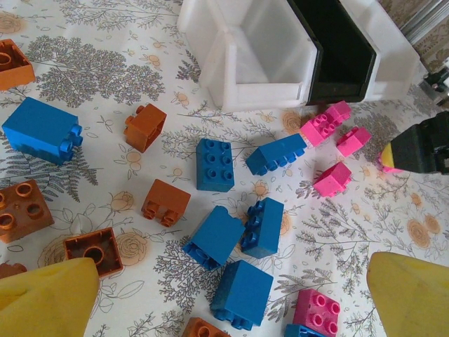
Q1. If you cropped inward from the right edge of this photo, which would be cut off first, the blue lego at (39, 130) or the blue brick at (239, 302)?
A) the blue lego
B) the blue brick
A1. B) the blue brick

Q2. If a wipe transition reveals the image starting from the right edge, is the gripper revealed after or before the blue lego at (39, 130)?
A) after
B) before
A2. B) before

